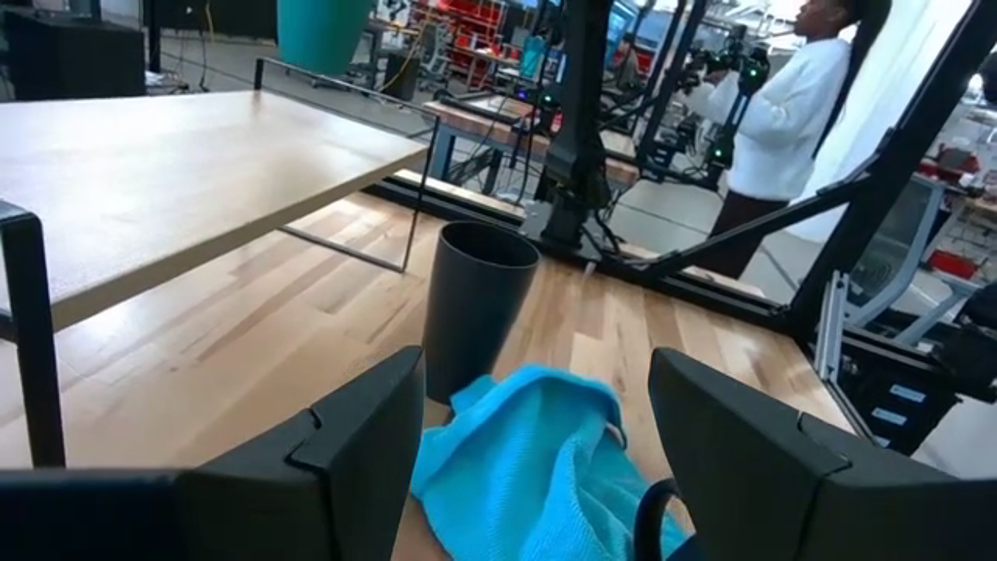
To fit around the black cup, the fingers should spread 6.4 cm.
The longest side of the black cup is approximately 14.6 cm.
Along the camera's viewing axis, the black cup is 37.9 cm out.
